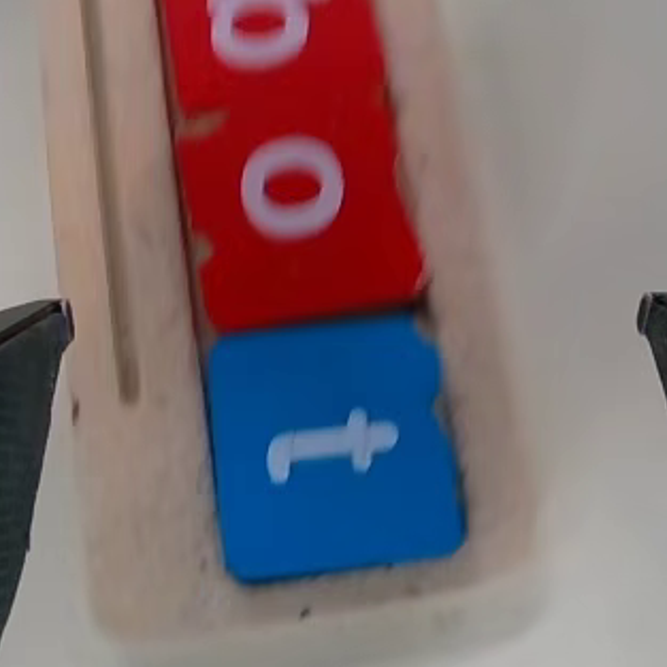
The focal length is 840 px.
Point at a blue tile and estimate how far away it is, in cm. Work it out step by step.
Location: (335, 459)
Opposite edges: (316, 326), (347, 567)
Apparent size = sqrt((347 - 316)**2 + (567 - 326)**2) = 243 px
Real size ~ 2.9 cm
Depth = focal length * real size / apparent size = 840 * 2.9 / 243 = 10.0 cm
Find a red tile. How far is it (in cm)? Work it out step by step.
Location: (269, 15)
Opposite edges: (166, 31), (369, 0)
Apparent size = sqrt((369 - 166)**2 + (31 - 0)**2) = 205 px
Real size ~ 2.9 cm
Depth = focal length * real size / apparent size = 840 * 2.9 / 205 = 11.9 cm
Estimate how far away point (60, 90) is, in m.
0.120
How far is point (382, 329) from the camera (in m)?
0.106
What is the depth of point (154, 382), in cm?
10.8
